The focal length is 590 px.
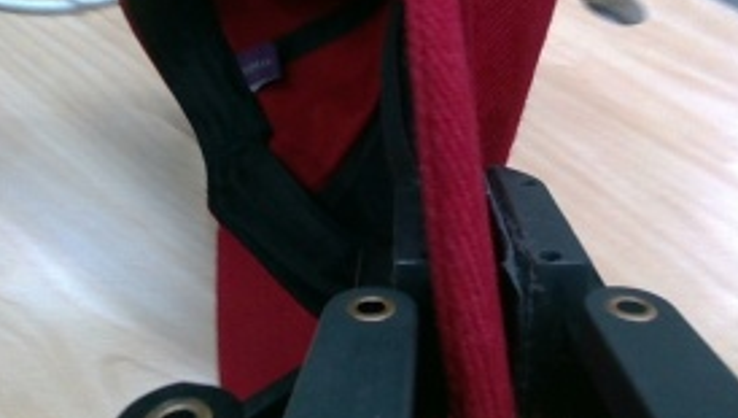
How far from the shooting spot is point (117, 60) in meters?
0.291

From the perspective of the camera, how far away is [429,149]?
80 mm

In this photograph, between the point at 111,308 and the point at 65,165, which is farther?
the point at 65,165

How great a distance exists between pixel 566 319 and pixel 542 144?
0.783 ft

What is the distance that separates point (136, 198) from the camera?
24.6 centimetres

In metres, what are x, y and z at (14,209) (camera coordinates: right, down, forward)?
(-0.135, 0.000, 0.235)

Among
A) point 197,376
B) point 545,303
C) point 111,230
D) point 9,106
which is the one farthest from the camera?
point 9,106

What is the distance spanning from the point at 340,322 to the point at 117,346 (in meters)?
0.165

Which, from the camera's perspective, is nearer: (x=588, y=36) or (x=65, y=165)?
(x=65, y=165)

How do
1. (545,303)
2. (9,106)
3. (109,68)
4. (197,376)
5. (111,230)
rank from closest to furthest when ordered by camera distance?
(545,303)
(197,376)
(111,230)
(9,106)
(109,68)

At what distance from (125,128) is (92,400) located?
0.397 ft

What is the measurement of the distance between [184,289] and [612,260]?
0.184m

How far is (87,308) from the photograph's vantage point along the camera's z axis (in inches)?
8.48

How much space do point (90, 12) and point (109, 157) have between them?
0.338 feet

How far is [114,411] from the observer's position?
0.197 meters

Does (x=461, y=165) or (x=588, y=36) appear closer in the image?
(x=461, y=165)

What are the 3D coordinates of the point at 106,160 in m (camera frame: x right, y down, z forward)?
(-0.110, -0.021, 0.255)

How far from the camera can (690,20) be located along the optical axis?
40.2 centimetres

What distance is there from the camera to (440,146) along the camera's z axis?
7.9cm

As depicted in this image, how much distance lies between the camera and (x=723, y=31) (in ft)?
1.314

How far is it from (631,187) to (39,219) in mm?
268

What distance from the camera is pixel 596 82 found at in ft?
1.117

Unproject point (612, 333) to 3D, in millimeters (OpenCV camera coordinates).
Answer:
(27, 14, 65)
